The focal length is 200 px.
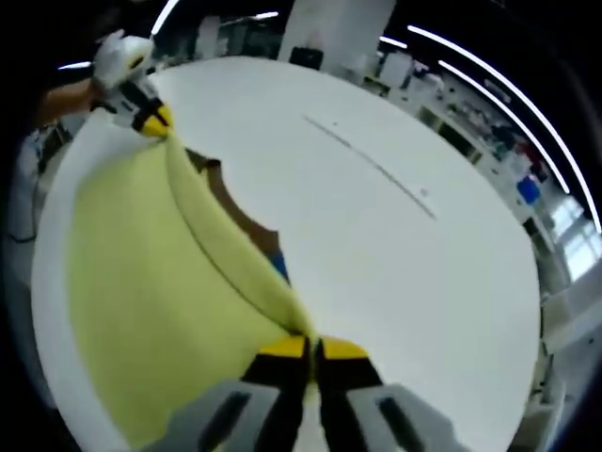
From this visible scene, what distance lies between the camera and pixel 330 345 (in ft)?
0.312

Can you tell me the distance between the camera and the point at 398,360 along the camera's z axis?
0.128 meters

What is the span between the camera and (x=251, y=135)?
248 millimetres

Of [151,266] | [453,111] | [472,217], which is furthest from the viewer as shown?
[453,111]

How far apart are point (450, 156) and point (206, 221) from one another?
0.669 m

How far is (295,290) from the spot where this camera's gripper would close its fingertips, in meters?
0.033

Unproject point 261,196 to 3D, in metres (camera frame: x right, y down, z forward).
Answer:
(-0.048, -0.045, 0.186)

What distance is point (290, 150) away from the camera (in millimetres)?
243

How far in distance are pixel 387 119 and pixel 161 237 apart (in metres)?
0.605

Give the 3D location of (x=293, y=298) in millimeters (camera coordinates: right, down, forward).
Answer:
(-9, 34, 115)

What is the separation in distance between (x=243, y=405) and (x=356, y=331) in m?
0.106

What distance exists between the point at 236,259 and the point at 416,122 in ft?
2.637

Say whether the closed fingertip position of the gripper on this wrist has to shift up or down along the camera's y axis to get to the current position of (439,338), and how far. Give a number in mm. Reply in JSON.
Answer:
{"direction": "down", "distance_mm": 37}

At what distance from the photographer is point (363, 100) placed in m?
0.544

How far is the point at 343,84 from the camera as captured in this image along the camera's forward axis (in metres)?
0.672

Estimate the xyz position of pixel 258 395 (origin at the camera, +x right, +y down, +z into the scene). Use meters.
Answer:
(-0.018, 0.054, 0.053)

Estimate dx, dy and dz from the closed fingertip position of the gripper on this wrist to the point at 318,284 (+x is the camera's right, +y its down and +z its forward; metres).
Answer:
(-0.004, -0.023, 0.023)

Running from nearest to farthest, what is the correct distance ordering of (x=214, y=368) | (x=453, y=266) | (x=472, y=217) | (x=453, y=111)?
(x=214, y=368)
(x=453, y=266)
(x=472, y=217)
(x=453, y=111)

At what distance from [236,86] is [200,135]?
1.086 feet

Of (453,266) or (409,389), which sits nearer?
(409,389)

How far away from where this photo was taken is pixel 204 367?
0.087m

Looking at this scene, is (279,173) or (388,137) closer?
(279,173)

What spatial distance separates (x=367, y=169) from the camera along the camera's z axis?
0.860 ft

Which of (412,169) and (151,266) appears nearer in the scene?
(151,266)

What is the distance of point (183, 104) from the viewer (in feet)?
0.954

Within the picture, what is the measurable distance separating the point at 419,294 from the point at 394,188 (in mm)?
152

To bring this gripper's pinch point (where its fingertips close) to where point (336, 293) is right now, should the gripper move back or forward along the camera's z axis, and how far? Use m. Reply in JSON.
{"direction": "forward", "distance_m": 0.022}
